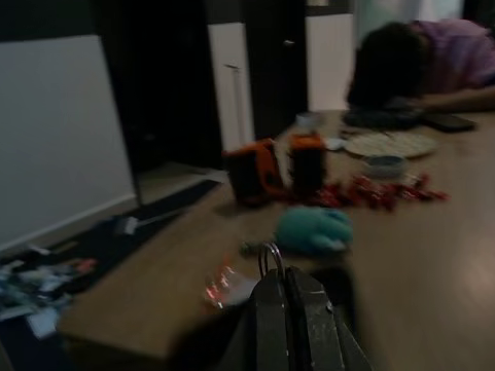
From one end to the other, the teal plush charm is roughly 10 centimetres.
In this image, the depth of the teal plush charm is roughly 52 centimetres.
